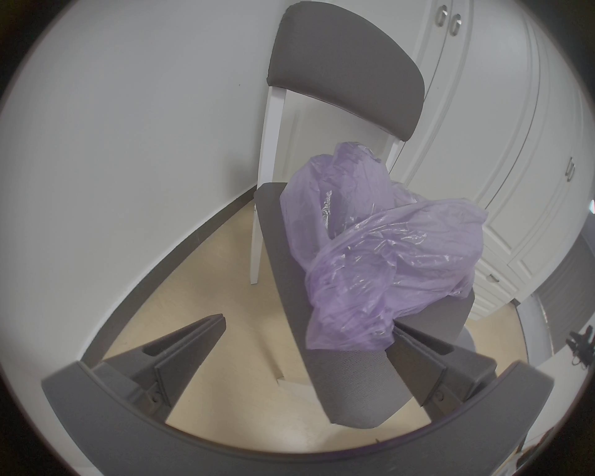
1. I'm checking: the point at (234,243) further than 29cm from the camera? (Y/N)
Y.
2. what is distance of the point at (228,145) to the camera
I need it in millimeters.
Maybe 587mm.
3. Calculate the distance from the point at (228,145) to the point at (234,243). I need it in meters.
Roughly 0.435m in a straight line.
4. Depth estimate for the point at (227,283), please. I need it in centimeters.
That's 57.7cm.
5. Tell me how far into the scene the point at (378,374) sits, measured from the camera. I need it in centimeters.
About 9.5cm.
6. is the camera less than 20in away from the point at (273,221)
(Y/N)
Y.
